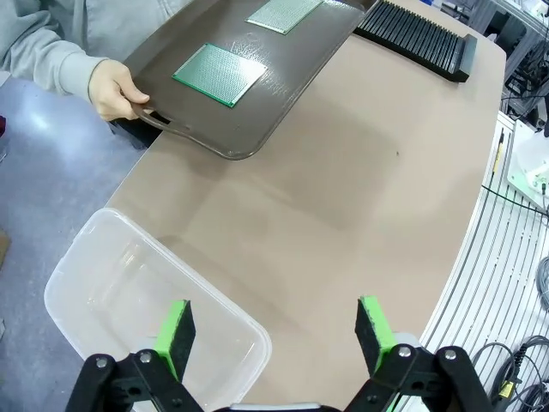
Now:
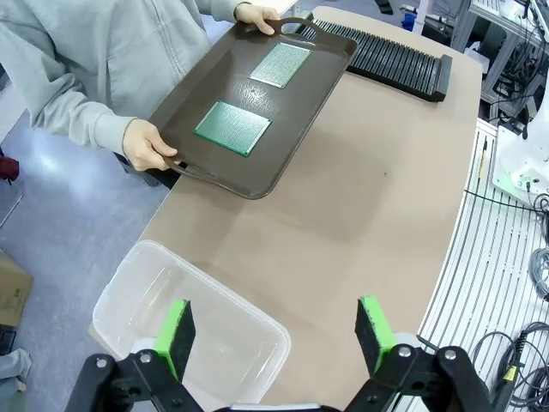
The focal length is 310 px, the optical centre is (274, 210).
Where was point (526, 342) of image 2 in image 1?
[525, 357]
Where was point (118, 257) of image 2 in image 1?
hidden
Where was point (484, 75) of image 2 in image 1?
hidden
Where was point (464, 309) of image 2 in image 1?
[466, 315]
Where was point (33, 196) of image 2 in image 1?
[17, 154]
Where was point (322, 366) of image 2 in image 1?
[304, 372]
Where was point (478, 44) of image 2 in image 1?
[495, 36]
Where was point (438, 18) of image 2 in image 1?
[454, 7]
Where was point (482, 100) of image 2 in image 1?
hidden
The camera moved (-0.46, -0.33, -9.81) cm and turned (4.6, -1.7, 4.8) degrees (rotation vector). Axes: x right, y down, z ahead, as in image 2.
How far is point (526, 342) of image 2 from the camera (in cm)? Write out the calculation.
Match in image 1: (525, 357)
Lens distortion: too large to triangulate
Estimated depth: about 56.8 cm
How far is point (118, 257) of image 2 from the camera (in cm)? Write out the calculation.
Match in image 1: hidden, so can't triangulate
Estimated depth: about 151.0 cm
